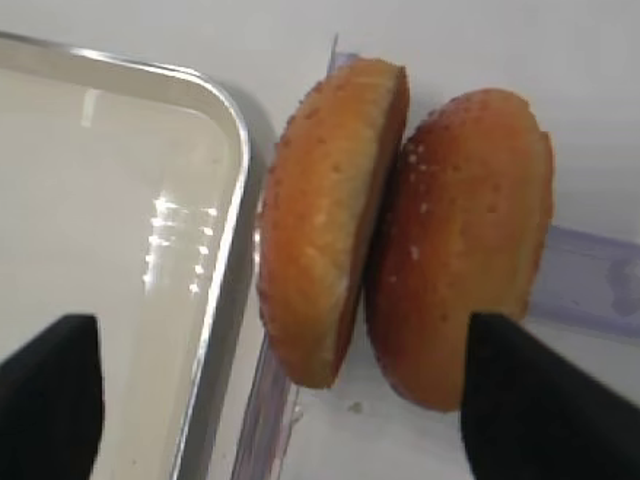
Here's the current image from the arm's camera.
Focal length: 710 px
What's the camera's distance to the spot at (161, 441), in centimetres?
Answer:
It's 27.2 cm away.
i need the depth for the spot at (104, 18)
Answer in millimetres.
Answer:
Roughly 271 mm from the viewpoint.
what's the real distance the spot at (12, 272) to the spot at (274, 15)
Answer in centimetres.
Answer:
That's roughly 14.2 cm.
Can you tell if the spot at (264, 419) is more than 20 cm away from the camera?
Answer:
yes
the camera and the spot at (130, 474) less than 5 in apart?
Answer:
no
